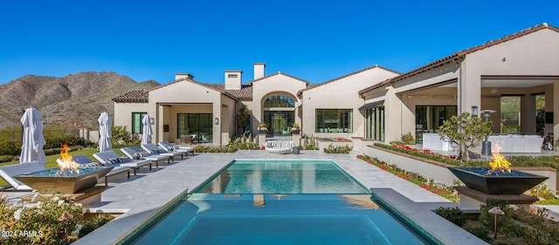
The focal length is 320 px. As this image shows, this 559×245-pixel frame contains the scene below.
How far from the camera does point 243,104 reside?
3241 cm

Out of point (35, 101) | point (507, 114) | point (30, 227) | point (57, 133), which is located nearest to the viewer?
point (30, 227)

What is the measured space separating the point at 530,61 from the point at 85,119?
212 ft

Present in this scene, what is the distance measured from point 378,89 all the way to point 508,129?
940 centimetres

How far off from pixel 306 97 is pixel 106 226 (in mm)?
22029

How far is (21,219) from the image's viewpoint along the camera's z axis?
194 inches

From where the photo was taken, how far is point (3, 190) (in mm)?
9195

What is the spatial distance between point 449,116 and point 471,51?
11.0 metres

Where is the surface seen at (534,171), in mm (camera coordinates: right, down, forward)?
(7681, 1476, 9539)

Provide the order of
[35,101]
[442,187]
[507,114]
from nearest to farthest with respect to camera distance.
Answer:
[442,187] < [507,114] < [35,101]

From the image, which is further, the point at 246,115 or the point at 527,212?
the point at 246,115

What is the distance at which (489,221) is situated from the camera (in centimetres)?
580

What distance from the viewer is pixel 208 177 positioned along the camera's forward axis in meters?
11.9

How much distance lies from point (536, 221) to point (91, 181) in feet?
30.1

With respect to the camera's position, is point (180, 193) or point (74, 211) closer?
point (74, 211)

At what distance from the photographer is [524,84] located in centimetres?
1678

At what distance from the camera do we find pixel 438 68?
1432 centimetres

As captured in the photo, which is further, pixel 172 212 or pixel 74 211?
pixel 172 212

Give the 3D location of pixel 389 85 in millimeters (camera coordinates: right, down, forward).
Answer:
(6896, -2289, 19734)

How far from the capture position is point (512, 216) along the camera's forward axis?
20.3ft

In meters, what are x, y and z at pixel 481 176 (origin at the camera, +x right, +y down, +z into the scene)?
(4.21, 1.13, 6.58)

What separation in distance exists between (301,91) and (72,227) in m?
23.1

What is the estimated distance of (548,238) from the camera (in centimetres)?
466
